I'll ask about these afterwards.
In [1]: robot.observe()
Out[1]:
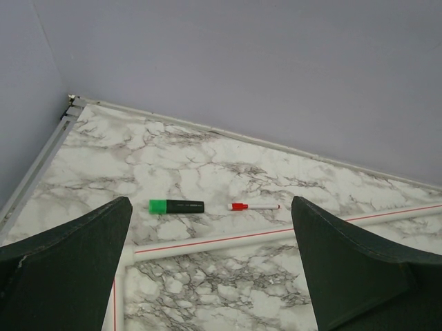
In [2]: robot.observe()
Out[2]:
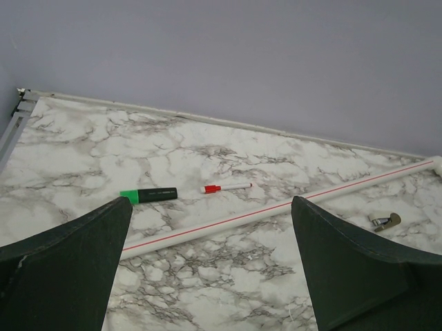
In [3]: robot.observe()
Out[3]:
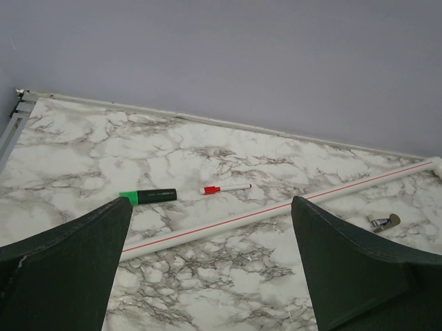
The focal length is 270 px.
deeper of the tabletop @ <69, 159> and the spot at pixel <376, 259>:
the tabletop @ <69, 159>
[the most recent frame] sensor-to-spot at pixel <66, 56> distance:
51.4 centimetres
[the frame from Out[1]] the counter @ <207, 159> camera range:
60.0 centimetres
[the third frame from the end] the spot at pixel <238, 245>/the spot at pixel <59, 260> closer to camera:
the spot at pixel <59, 260>
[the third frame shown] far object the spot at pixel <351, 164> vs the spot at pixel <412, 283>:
the spot at pixel <351, 164>
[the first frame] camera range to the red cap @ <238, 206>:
54.2 centimetres
